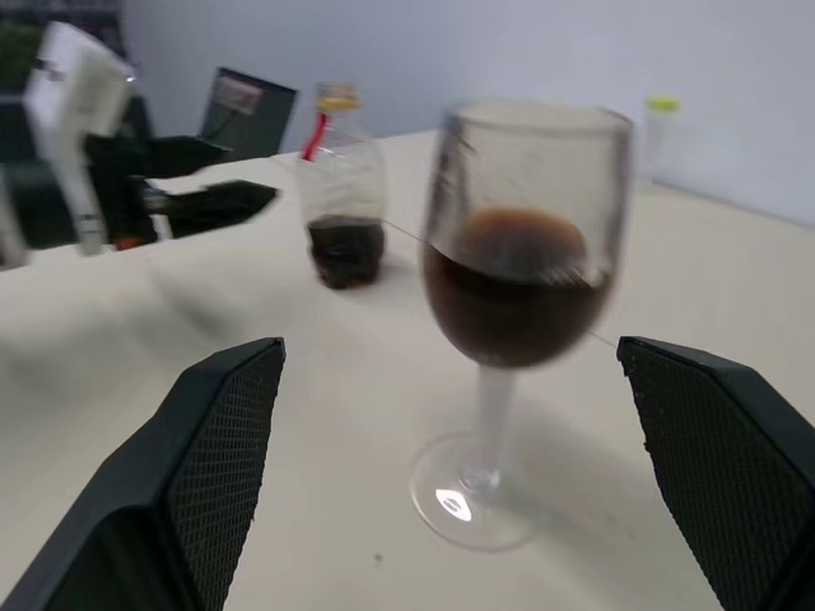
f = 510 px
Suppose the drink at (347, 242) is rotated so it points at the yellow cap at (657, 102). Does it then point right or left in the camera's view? Right.
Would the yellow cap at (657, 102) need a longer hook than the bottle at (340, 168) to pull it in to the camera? Yes.
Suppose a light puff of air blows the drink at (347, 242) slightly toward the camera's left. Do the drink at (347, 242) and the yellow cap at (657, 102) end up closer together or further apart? Further apart.
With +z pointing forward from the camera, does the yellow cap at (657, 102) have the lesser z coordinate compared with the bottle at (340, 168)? No.
